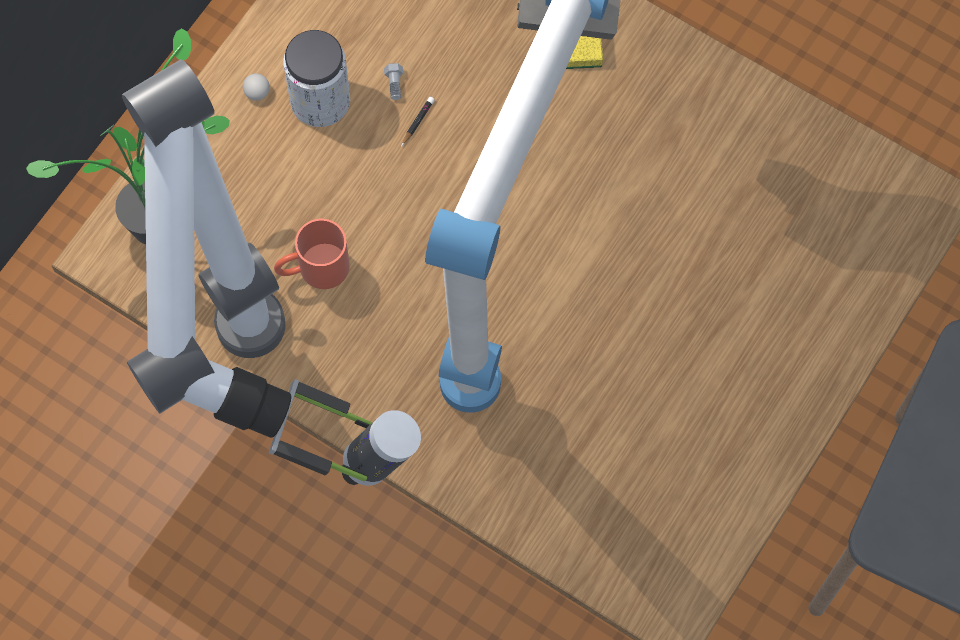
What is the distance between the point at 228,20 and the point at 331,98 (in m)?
1.018

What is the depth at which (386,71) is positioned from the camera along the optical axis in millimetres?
3279

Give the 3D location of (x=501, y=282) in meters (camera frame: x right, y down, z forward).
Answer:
(0.031, -0.054, 3.185)

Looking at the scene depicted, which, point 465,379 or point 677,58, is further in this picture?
point 677,58

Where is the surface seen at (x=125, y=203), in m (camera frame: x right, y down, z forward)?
(-0.506, -0.166, 3.140)

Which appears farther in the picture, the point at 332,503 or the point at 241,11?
the point at 241,11

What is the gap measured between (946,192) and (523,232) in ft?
2.056

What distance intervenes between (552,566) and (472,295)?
0.542m

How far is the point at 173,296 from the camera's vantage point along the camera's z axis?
2.652m

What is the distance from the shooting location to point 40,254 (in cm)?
397.6

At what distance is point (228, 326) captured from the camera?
3123mm

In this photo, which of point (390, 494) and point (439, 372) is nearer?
point (439, 372)

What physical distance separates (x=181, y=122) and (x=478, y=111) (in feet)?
2.523

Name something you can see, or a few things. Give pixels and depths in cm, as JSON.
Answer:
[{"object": "ball", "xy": [256, 86], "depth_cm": 324.8}, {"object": "jar", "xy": [317, 78], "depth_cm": 312.6}]

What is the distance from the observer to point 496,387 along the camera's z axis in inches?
121.82

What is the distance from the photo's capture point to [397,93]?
3.266 m

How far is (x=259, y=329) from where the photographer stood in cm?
310.3

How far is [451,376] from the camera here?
3.019 m
